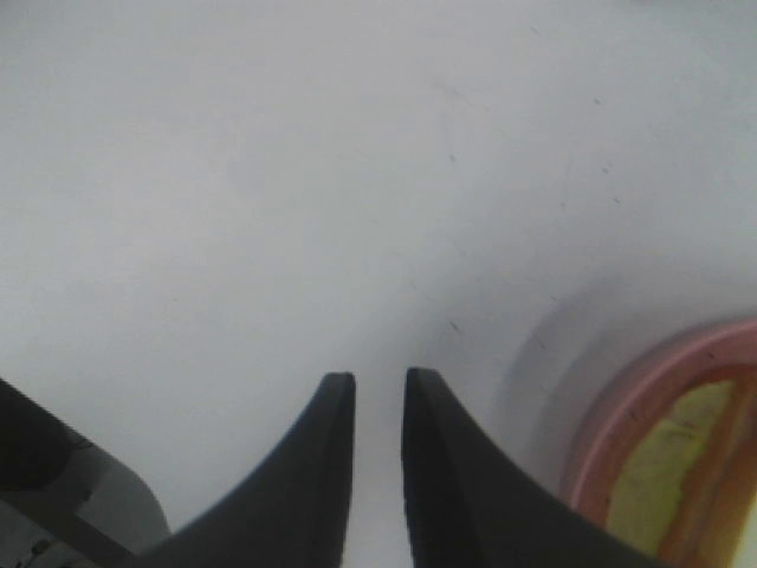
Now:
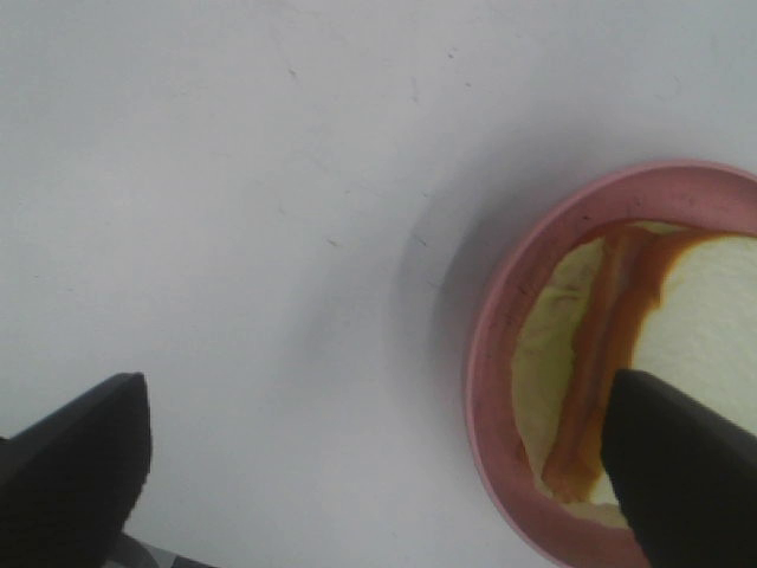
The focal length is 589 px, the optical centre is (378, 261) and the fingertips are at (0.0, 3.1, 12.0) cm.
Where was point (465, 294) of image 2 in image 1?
[574, 406]
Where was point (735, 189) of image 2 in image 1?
out of view
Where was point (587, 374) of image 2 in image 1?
[692, 519]
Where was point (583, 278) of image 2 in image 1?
[704, 418]
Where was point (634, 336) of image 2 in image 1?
[750, 500]
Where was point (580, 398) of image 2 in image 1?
[680, 541]
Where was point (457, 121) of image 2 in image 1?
[599, 233]
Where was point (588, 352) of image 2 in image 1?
[697, 496]
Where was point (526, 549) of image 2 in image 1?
out of view
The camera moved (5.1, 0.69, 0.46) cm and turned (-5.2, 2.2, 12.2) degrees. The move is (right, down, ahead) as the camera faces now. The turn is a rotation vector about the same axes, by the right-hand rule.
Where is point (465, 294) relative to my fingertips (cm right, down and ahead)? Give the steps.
Match in image 1: (574, 406)
Lens distortion: small
Without the rotation = (574, 406) rotated by (5.2, -2.2, -12.2) degrees = (566, 309)
Shift in x = 566 − 465 = 101 px
Pixels from centre = 566 − 378 = 188 px
Depth = (focal length × move right − pixels from centre × move ahead) ÷ shift = (589 × 5.1 − 188 × 0.46) ÷ 101 = (3003.9 − 86.48) ÷ 101 = 2917.42 ÷ 101 = 28.9 cm
Right of the camera = (x − centre x) × depth ÷ focal length = (465 − 378) × 28.9 ÷ 589 = 4.3 cm
Down from the camera = (y − centre y) × depth ÷ focal length = (294 − 261) × 28.9 ÷ 589 = 1.6 cm
Offset = (right, down, depth) − fingertips = (4.3, 1.6, 28.9) − (0.0, 3.1, 12.0) = (4.3, -1.5, 16.9) cm
Between the fingers? no
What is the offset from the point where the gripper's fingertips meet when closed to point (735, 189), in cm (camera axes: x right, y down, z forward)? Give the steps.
Match in image 1: out of view, so can't triangulate
Depth ≈ 28.5 cm
Right of the camera ≈ 17.0 cm
Down from the camera ≈ -3.4 cm
Offset = (right, down, depth) − fingertips = (17.0, -3.4, 28.5) − (0.0, 3.1, 12.0) = (17.0, -6.5, 16.5) cm
Between the fingers? no
